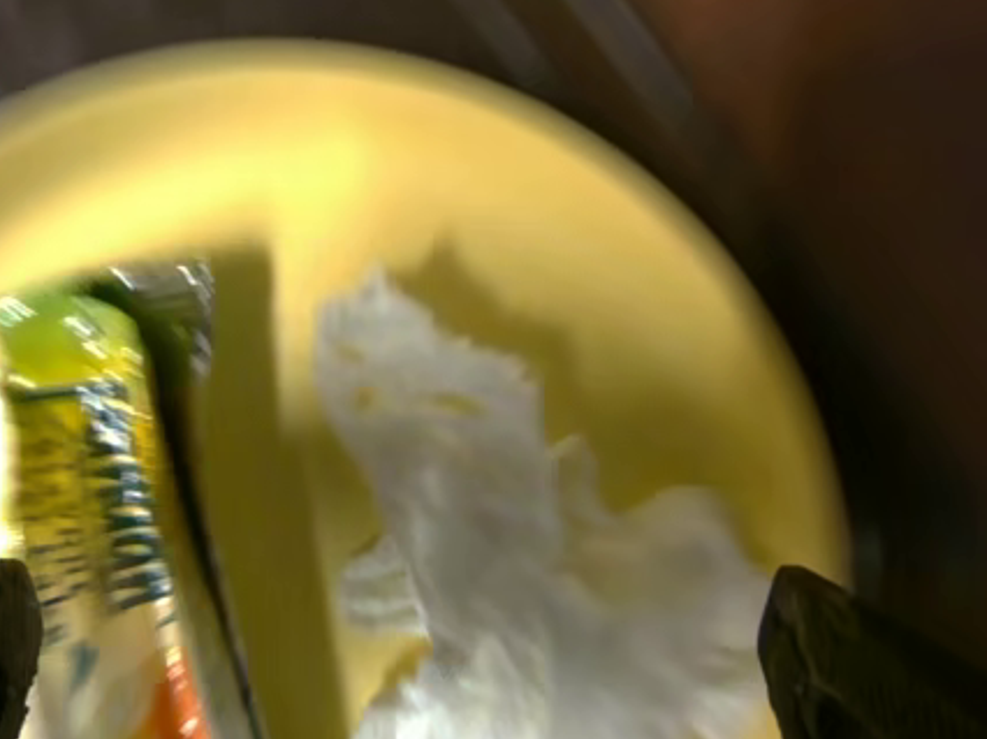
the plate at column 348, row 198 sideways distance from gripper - left: 7mm
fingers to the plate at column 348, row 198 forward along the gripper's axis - 54mm
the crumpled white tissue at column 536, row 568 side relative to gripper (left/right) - right
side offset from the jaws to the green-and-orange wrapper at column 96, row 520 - left: 48mm
